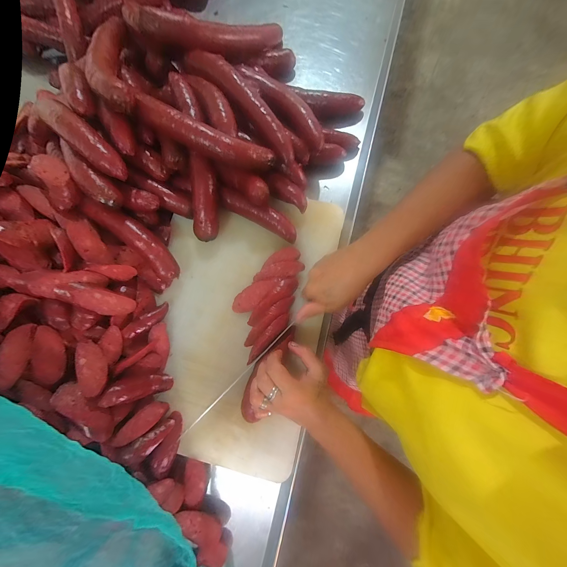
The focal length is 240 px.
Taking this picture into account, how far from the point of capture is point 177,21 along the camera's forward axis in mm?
357

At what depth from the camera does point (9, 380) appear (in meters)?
0.289

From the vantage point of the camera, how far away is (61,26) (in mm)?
469

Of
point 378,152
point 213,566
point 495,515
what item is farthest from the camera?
point 378,152

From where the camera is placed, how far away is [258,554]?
1.108ft

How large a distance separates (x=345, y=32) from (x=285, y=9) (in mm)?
147

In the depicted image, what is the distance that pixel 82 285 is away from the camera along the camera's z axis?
320 mm

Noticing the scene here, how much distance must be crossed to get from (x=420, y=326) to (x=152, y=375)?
0.367 meters

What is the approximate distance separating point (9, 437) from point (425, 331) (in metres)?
0.403

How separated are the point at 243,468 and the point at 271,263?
301 millimetres

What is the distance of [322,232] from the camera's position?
409 mm

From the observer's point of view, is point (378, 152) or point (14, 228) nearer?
point (14, 228)

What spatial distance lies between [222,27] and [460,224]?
1.598 feet

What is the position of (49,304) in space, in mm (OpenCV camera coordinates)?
(-306, 28, 312)

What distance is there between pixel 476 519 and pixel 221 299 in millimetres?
345

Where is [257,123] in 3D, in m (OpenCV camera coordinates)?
(-0.041, -0.250, 0.373)

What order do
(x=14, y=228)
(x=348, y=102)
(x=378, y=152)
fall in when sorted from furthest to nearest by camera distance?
(x=378, y=152) > (x=348, y=102) > (x=14, y=228)

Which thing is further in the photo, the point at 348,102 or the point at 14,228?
the point at 348,102

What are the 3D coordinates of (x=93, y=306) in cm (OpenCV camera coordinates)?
(-26.1, 3.1, 32.9)

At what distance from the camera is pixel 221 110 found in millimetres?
354

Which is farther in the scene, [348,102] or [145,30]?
[348,102]

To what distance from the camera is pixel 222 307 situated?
0.382 meters

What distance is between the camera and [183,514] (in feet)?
1.098
